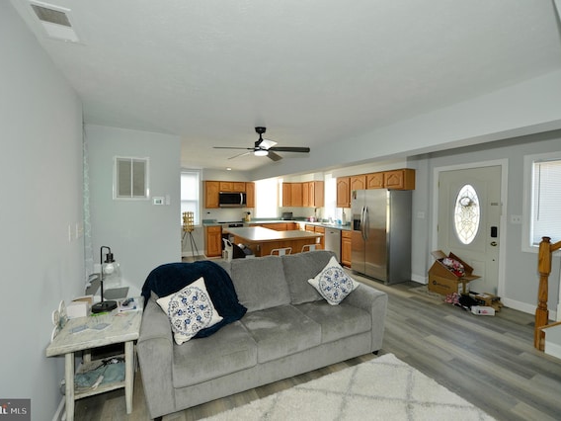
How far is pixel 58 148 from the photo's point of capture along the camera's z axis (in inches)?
84.1

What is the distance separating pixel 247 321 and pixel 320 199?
19.3 feet

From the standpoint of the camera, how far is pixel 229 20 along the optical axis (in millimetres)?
1566

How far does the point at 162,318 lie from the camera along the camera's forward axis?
2.17m

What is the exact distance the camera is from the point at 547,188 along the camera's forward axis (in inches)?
145

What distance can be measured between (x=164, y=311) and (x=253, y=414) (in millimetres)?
1037

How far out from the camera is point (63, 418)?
1.96m

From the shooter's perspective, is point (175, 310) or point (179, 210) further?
point (179, 210)

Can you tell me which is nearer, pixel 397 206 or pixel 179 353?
pixel 179 353

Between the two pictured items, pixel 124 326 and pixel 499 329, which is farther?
pixel 499 329

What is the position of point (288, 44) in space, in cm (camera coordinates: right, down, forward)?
(5, -109, 181)

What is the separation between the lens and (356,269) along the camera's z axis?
5.90 m

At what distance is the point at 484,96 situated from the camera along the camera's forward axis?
106 inches

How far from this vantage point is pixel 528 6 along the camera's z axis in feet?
4.91

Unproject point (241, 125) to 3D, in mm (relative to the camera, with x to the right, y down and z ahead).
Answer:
(-528, -1151, 3701)

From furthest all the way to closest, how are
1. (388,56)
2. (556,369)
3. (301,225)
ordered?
(301,225), (556,369), (388,56)

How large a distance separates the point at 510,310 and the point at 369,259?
2.21 m

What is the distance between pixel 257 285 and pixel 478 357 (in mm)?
2332

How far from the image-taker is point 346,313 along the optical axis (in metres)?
2.68

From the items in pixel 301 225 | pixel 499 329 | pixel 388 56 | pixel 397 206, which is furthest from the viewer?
pixel 301 225

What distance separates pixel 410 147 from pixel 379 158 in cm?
58

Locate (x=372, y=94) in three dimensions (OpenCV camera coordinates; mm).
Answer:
(892, -1122, 2666)

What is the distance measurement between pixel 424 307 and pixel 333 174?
12.5ft
